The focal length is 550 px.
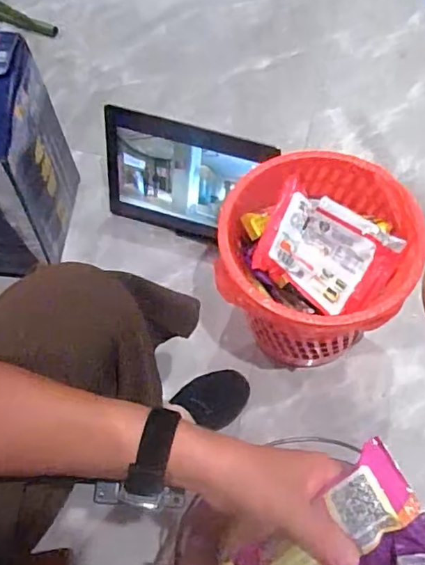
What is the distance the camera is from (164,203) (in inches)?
41.26

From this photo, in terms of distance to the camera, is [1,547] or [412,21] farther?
[412,21]

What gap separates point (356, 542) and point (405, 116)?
109.4 centimetres

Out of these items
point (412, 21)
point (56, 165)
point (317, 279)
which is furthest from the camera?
point (412, 21)

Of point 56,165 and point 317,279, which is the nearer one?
point 317,279

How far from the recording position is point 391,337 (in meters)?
0.945

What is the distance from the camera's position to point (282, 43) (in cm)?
133.1

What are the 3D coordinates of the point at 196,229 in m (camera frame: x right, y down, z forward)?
(-0.025, -0.099, 1.056)

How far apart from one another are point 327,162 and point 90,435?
580mm

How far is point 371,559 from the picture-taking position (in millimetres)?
354

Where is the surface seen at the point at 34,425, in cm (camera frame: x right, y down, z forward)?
(-11.8, 9.7, 37.4)

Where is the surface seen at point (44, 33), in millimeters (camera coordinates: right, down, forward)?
(-403, -605, 1412)

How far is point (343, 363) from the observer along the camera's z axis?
929mm

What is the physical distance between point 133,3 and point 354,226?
110.7 cm

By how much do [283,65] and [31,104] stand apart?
25.01 inches

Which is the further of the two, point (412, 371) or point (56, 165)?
point (56, 165)

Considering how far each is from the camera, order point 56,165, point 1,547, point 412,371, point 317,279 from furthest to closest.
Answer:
point 56,165 > point 412,371 > point 317,279 > point 1,547

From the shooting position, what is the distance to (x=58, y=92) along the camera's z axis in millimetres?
1361

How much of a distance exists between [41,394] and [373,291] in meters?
0.523

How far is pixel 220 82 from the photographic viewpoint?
1.257 m

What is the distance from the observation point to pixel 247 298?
28.52 inches

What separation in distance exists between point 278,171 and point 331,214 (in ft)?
0.369

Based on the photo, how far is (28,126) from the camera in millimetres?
871
